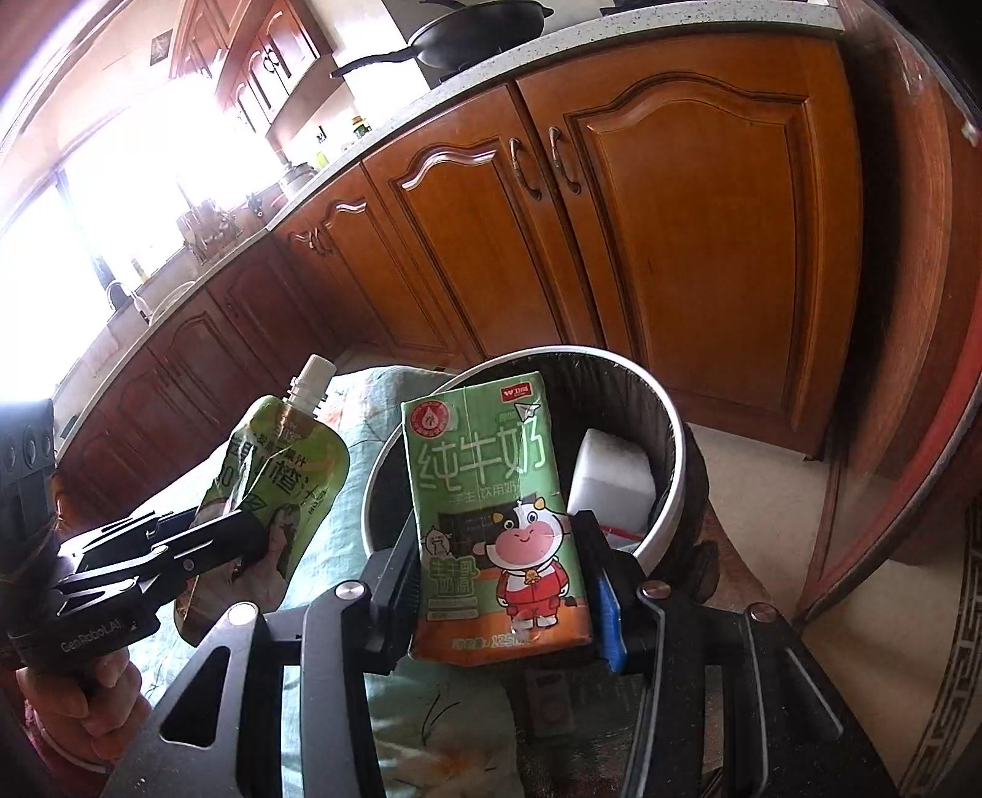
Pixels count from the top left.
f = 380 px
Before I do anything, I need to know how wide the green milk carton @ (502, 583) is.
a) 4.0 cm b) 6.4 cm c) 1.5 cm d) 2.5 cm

a

